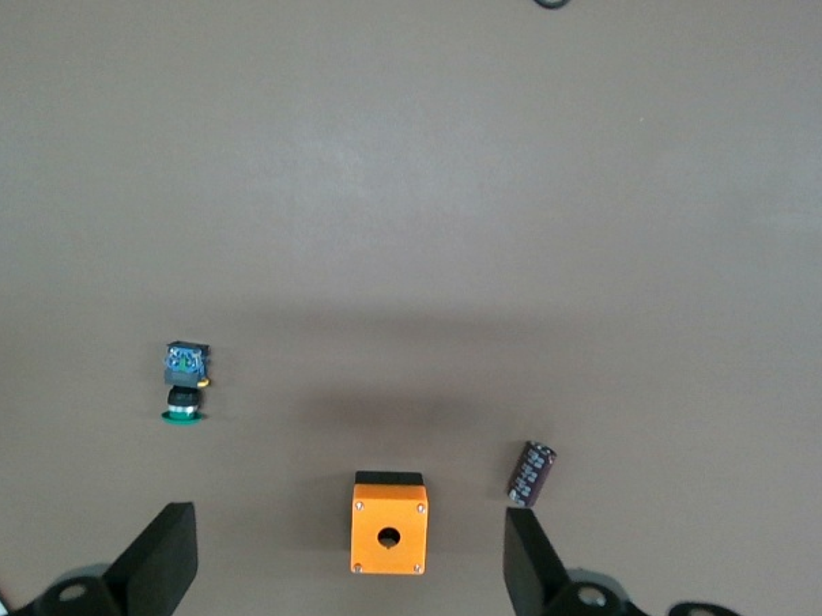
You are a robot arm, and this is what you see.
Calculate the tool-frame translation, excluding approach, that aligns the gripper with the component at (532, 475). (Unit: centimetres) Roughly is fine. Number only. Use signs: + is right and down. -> (16, 13)
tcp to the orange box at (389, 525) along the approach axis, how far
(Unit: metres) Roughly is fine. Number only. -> 0.32
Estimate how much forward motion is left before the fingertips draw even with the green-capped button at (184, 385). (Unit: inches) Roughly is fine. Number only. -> 14
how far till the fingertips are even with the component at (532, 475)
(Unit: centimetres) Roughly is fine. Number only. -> 36
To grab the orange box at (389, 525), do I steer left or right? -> right
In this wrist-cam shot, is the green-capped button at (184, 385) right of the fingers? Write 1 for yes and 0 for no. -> 0
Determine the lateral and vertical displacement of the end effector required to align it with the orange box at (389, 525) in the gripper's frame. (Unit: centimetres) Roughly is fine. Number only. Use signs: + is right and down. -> (1, 17)
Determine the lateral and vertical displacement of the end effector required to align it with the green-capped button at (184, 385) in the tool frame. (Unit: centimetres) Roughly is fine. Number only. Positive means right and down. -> (-18, 4)
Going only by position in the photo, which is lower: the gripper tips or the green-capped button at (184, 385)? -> the gripper tips
